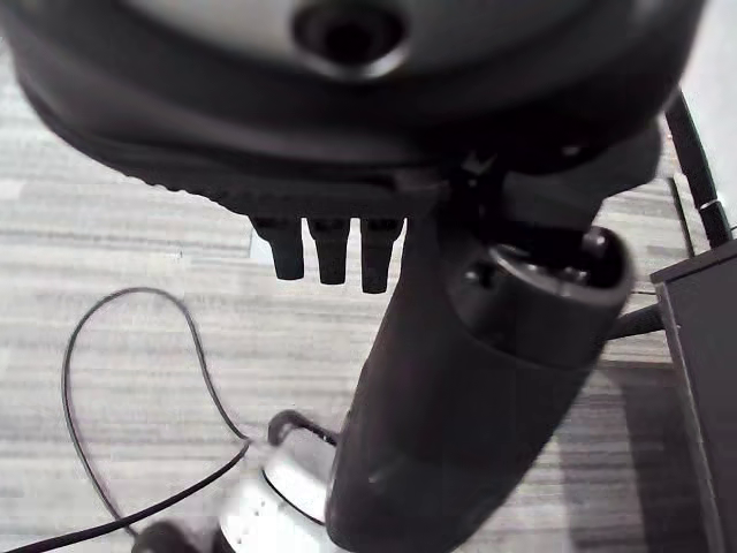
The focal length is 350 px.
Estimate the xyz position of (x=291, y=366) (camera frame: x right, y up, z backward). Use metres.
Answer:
(-0.131, -0.128, -0.578)

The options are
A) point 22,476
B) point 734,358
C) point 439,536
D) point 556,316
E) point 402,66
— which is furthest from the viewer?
point 22,476

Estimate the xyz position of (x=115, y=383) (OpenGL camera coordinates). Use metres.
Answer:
(-0.399, -0.144, -0.540)

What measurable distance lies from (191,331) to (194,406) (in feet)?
0.394

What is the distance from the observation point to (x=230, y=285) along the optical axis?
60.6 centimetres

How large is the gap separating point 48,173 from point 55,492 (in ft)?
1.770

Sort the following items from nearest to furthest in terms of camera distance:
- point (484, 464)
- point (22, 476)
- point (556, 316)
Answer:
point (556, 316), point (484, 464), point (22, 476)

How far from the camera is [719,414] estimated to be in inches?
13.31

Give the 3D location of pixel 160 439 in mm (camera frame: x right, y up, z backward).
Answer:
(-320, -226, -526)

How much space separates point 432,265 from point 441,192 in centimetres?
1.7

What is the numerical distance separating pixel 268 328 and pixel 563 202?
574mm

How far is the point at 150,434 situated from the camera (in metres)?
0.526

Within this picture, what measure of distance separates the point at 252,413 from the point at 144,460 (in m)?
0.166

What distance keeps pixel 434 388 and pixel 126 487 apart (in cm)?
61.6

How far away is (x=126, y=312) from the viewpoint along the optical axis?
0.571 meters

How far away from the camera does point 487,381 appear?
80mm

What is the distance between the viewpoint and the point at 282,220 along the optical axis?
95 millimetres

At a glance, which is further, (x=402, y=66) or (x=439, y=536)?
(x=439, y=536)

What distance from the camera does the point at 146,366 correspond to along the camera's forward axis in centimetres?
55.2

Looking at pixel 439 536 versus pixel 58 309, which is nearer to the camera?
pixel 439 536

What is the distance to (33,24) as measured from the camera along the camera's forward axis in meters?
0.040

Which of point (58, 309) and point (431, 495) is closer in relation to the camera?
point (431, 495)

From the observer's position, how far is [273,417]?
0.546 m
